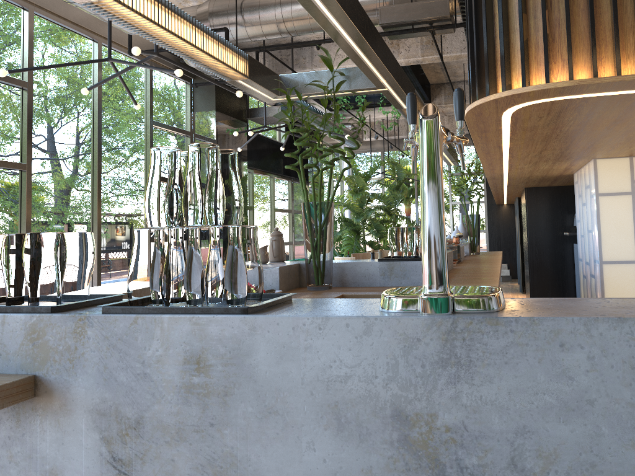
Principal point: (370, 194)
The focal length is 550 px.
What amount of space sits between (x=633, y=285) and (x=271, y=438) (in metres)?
4.81

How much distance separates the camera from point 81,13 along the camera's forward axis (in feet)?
20.1

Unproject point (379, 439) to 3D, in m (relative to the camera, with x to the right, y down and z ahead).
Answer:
(0.02, 0.52, 1.17)

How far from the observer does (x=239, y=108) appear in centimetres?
899

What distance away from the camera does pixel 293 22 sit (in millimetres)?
5752

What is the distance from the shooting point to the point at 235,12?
18.9ft

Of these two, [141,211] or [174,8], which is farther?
[141,211]

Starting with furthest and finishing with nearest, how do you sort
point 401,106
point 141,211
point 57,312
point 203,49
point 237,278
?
point 141,211 > point 401,106 > point 203,49 > point 57,312 > point 237,278

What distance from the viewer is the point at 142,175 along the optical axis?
719cm

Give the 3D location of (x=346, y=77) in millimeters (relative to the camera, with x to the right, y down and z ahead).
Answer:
(-156, -765, 3602)

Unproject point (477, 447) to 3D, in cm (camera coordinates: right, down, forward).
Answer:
(22, 52, 112)

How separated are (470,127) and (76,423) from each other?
272cm

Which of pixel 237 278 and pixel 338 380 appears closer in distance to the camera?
pixel 338 380

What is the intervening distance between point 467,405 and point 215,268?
0.65 metres

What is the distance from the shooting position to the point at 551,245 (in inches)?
346

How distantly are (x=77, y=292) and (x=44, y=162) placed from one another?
4.85 meters

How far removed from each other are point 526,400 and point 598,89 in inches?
76.1

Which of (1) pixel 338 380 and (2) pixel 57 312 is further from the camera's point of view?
(2) pixel 57 312

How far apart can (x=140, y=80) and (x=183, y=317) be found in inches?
265

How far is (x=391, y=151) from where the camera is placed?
16034 millimetres

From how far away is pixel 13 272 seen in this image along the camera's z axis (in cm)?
152

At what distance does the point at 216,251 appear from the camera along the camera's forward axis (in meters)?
1.33

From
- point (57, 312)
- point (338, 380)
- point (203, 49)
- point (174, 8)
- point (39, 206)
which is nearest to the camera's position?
point (338, 380)
